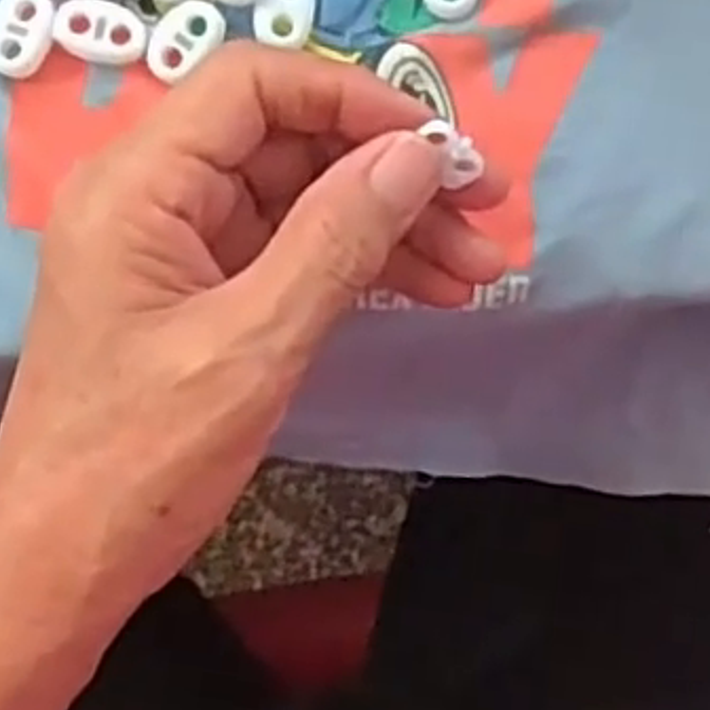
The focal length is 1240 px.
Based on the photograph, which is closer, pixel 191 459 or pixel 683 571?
pixel 191 459

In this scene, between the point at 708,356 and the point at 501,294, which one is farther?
the point at 708,356

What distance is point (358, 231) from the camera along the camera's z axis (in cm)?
26.0

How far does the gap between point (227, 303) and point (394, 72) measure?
0.096 metres

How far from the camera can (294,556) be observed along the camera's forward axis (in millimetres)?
860

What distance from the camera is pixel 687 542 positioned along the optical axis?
0.411 m

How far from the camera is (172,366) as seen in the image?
0.248 meters

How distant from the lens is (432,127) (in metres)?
0.270

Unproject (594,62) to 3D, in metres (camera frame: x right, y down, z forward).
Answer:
(0.063, -0.077, 0.320)

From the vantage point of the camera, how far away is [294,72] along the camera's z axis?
0.262 metres

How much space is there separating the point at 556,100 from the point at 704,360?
3.91 inches

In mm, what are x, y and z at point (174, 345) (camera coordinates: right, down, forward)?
(-36, -2, 250)

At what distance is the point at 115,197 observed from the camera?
0.828 ft

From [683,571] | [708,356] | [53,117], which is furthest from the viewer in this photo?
[683,571]

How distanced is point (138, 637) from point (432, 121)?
286 millimetres

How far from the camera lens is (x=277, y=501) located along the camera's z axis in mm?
856

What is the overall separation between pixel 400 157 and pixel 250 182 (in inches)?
1.46

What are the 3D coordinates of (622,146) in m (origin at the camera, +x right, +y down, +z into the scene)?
(0.070, -0.055, 0.320)

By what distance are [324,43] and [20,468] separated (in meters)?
0.132

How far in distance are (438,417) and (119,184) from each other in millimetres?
166

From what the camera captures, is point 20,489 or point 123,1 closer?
point 20,489

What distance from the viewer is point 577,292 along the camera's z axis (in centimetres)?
32.3

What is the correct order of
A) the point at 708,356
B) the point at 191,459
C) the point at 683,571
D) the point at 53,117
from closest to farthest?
the point at 191,459
the point at 53,117
the point at 708,356
the point at 683,571
